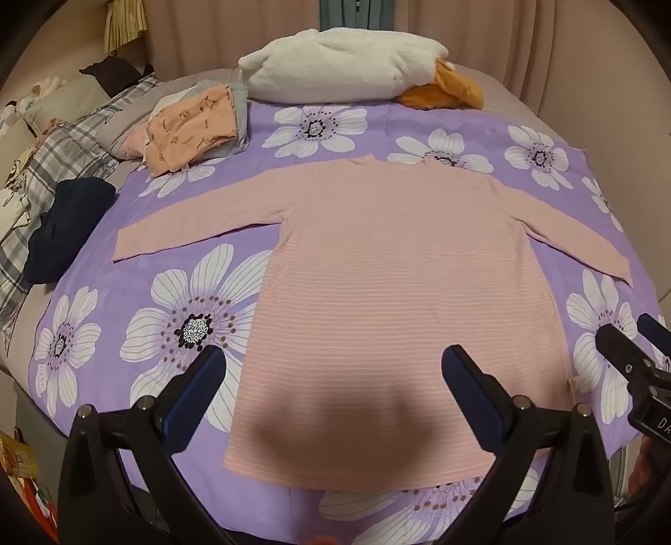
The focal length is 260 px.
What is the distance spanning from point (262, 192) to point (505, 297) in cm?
39.4

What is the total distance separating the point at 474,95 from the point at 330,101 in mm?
393

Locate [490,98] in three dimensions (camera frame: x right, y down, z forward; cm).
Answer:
(56.7, -64.5, 65.0)

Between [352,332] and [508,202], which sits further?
[508,202]

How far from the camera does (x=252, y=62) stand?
1.439 feet

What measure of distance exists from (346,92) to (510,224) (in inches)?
17.56

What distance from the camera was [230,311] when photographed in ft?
0.91

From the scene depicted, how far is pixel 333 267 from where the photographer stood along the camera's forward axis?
0.30 metres

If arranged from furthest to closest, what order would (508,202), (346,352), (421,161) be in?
(421,161) > (508,202) > (346,352)

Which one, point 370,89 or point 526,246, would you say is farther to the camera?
point 370,89

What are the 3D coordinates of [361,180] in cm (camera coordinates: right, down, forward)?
(4.2, -15.9, 41.1)

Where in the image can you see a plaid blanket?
[63,154]

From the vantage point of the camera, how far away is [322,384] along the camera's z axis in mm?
224

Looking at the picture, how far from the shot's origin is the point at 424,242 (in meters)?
0.32

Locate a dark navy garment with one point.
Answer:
(67, 226)

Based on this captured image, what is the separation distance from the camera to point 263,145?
0.52m

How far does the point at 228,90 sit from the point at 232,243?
0.43 m

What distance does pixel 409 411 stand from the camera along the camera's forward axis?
20.5 cm

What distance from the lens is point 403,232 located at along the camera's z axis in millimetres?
336

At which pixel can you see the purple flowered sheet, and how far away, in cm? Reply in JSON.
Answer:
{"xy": [184, 268], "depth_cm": 31.8}
